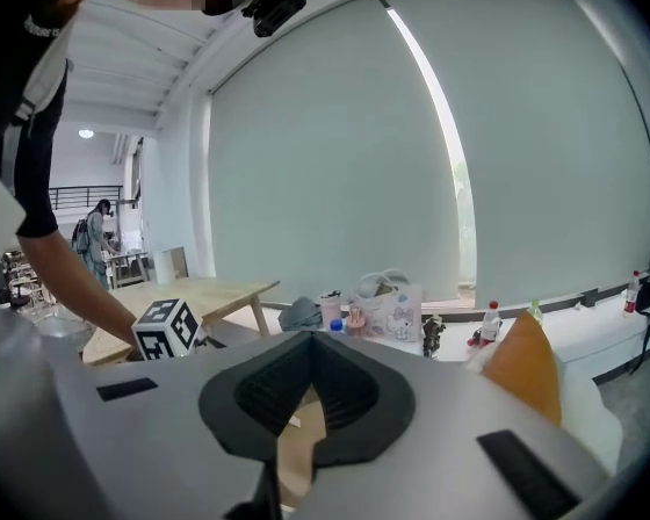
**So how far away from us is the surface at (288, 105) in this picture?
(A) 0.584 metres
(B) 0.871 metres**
B

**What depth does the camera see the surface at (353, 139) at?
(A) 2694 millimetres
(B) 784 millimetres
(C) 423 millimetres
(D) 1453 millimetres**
B

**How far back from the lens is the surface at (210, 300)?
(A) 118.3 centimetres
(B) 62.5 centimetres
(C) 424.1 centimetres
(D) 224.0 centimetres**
B

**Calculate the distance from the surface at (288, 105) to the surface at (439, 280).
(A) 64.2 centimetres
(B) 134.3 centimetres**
B

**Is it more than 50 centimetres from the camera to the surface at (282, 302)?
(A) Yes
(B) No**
A

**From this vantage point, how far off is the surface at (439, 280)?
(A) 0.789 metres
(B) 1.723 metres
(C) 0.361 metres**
A

